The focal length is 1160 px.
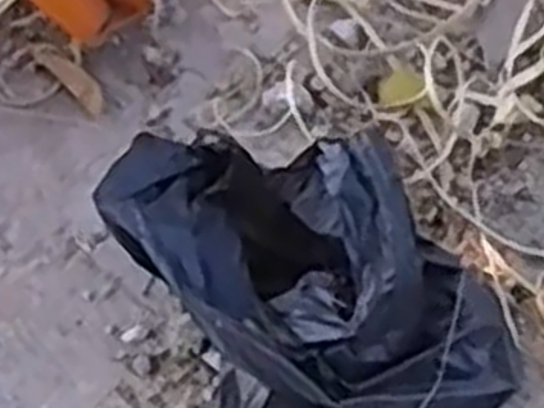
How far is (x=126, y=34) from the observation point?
80.2 cm

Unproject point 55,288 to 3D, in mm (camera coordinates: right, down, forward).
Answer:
(-137, 54, 740)

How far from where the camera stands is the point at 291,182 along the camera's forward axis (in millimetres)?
684

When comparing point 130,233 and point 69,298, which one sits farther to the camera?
point 69,298

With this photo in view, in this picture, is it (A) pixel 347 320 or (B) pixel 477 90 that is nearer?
(A) pixel 347 320

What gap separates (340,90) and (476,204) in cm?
11.6

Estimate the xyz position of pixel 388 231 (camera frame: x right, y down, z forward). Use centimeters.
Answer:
(6.2, 1.4, 60.7)

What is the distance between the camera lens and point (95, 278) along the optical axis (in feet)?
2.41

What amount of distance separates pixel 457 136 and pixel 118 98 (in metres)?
0.23

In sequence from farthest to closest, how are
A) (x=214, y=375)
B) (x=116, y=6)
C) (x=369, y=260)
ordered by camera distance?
(x=116, y=6)
(x=214, y=375)
(x=369, y=260)

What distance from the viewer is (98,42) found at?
803 millimetres

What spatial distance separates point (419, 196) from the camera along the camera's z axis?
0.72 meters

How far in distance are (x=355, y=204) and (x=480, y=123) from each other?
15.6 centimetres

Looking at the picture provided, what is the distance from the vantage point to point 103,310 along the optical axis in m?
0.72

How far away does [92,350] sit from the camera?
715mm

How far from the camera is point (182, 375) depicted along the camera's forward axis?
0.70 metres

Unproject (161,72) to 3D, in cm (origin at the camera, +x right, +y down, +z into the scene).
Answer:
(-7.4, -8.8, 78.8)

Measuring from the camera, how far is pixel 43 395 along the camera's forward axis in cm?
70.9

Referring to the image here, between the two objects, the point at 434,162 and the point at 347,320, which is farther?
the point at 434,162

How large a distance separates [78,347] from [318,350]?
176mm

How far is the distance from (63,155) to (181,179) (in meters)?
0.14

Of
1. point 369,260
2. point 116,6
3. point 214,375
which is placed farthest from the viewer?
point 116,6

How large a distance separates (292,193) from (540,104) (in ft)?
0.55
